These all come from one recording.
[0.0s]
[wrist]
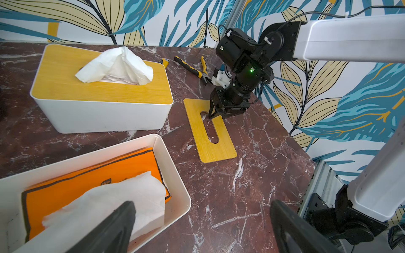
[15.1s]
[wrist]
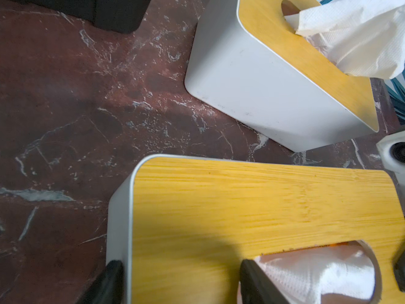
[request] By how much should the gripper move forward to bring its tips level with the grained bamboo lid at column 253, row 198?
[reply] 1.0 in.
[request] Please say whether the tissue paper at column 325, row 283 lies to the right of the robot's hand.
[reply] Yes.
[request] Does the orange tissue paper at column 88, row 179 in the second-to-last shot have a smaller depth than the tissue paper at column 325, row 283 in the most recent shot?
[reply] No.
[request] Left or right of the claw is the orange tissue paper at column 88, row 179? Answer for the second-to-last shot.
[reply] Left.
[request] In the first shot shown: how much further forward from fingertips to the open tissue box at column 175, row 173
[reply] 4.3 in.
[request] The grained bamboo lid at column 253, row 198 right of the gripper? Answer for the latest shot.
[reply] Yes.
